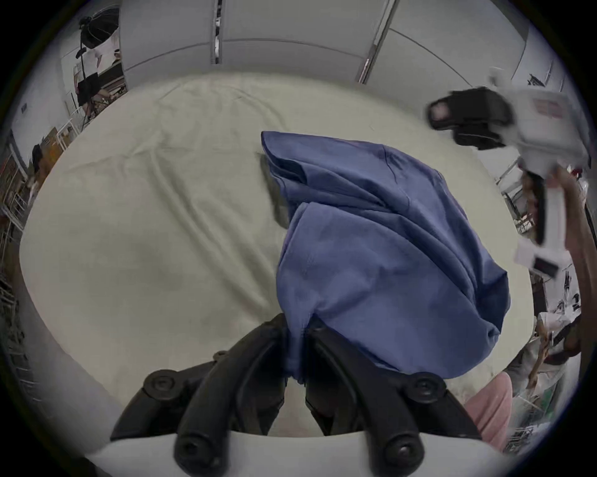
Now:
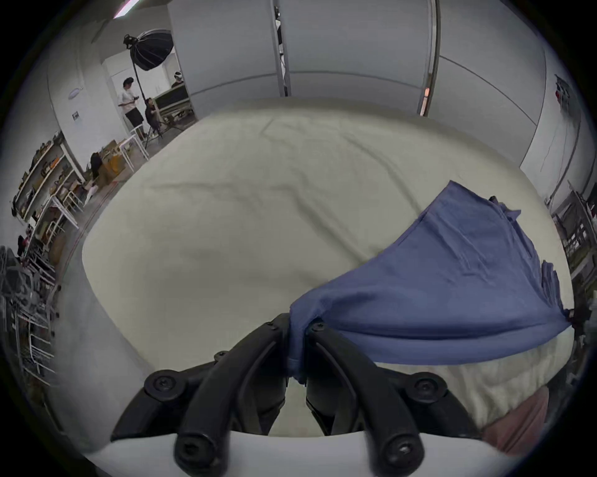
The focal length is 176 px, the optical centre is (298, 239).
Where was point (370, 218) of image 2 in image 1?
[213, 171]
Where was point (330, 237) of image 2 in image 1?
[163, 199]
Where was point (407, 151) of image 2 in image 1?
[307, 102]
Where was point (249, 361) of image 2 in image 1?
on the gripper
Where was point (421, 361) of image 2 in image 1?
hidden
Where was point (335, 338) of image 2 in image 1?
on the gripper
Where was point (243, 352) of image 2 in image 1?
on the gripper
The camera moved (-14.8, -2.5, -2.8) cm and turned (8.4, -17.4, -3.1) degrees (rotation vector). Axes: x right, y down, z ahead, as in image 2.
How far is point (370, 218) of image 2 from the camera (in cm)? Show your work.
Match in image 1: (213, 171)
Lens distortion: too large to triangulate
Depth ≈ 25.6 cm
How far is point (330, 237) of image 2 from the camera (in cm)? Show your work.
Match in image 1: (163, 199)
Lens distortion: too large to triangulate
Depth ≈ 24.4 cm
